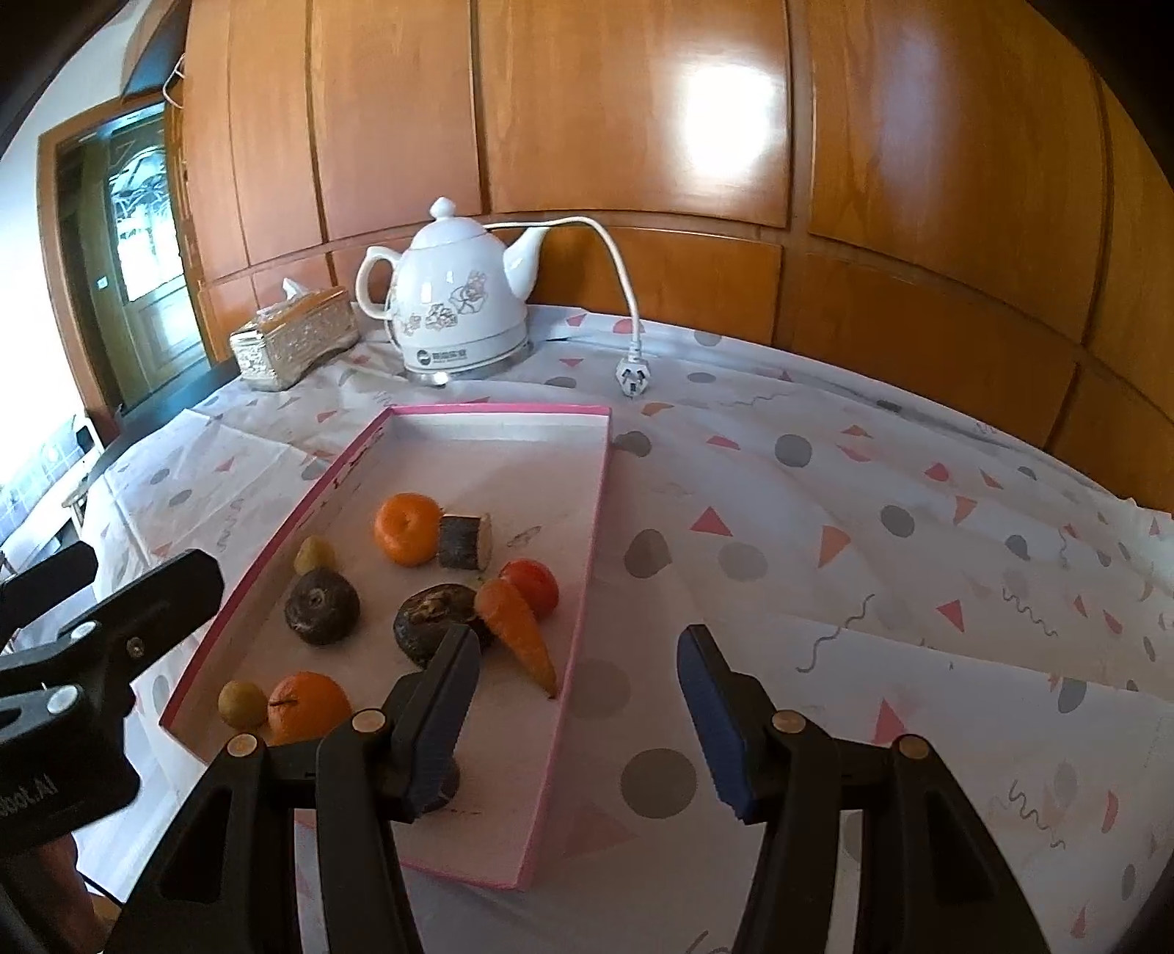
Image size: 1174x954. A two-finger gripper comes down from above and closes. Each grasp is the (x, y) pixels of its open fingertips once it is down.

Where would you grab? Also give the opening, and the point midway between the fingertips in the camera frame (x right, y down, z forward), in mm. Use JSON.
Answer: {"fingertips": [[285, 651], [373, 586]], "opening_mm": 63, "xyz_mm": [-132, 57, 210]}

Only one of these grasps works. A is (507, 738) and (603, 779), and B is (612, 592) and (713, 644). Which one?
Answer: A

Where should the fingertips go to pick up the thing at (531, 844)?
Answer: [[519, 742], [589, 777]]

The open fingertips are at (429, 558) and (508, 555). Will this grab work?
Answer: Yes

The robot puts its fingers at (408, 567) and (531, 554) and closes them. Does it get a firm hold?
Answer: Yes

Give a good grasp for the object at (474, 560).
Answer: [[422, 567], [515, 539]]

